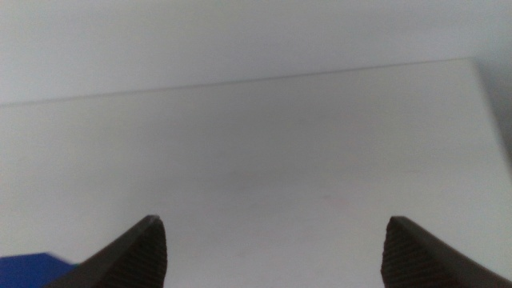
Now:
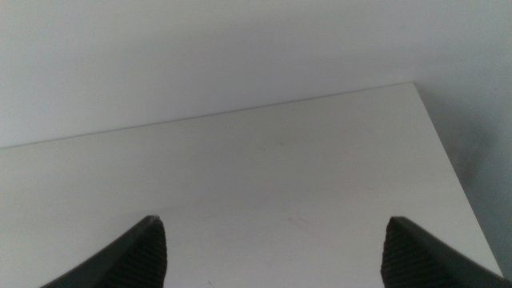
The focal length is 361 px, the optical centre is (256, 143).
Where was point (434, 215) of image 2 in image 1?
[475, 204]
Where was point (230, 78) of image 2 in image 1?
[264, 50]
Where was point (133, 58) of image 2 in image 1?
[164, 25]
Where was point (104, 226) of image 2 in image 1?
[133, 197]
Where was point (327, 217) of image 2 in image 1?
[362, 199]
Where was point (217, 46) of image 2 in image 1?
[253, 14]
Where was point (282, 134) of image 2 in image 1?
[315, 110]
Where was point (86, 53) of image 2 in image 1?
[116, 17]
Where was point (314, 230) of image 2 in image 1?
[347, 213]
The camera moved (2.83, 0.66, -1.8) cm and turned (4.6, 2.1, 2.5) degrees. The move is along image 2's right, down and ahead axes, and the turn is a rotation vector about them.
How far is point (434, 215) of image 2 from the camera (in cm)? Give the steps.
In image 1: (475, 204)
Lens distortion: small
Corrected for the turn = (475, 204) rotated by (-4.6, -2.1, -2.5) degrees = (464, 223)
Shift in x = 464 - 434 = 30 px
Pixels from centre = 464 - 256 = 208 px
Depth = (focal length * move right - pixels from centre * move ahead) / shift = (361 * 2.83 - 208 * (-1.8)) / 30 = (1021.63 - (-374.4)) / 30 = 1396.03 / 30 = 46.5 cm
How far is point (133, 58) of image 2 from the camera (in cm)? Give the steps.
In image 1: (164, 25)
Lens distortion: small
Corrected for the turn = (164, 25) rotated by (-4.6, -2.1, -2.5) degrees = (148, 60)
Shift in x = 148 - 133 = 15 px
Pixels from centre = 148 - 256 = -108 px
Depth = (focal length * move right - pixels from centre * move ahead) / shift = (361 * 2.83 - (-108) * (-1.8)) / 15 = (1021.63 - 194.4) / 15 = 827.23 / 15 = 55.1 cm
